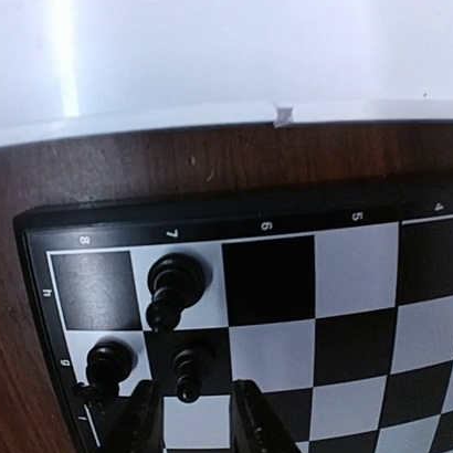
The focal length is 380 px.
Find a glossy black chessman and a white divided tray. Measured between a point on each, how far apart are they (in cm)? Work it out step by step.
Glossy black chessman: at (176, 277), depth ≈ 12.1 cm
White divided tray: at (28, 38), depth ≈ 13.2 cm
Offset across the image ≈ 10.9 cm
Depth offset = 13.2 - 12.1 = 1.1 cm
Straight-line distance = √(offset across the image² + depth offset²) = √(10.9² + 1.1²) = 11.0 cm
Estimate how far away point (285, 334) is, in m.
0.127
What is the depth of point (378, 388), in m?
0.127
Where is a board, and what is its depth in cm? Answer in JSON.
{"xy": [369, 301], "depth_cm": 12.2}
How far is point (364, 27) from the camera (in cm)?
11.9
